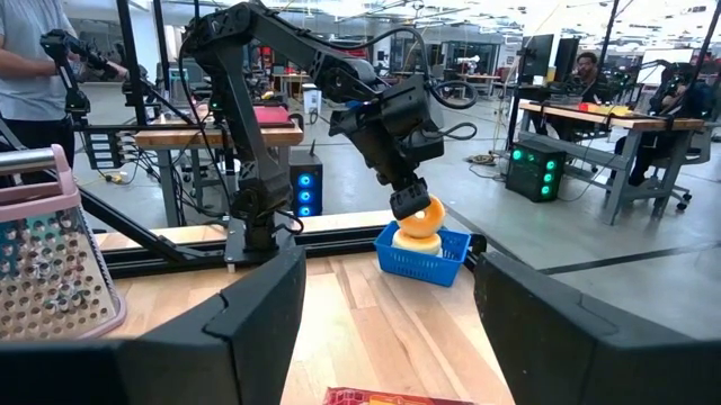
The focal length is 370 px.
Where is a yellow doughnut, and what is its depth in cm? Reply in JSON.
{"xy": [421, 225], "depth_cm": 61.9}
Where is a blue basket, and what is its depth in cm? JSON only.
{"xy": [414, 264], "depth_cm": 62.4}
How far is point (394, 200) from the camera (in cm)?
53.9
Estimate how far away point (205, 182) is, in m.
2.96
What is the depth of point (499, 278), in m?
0.09
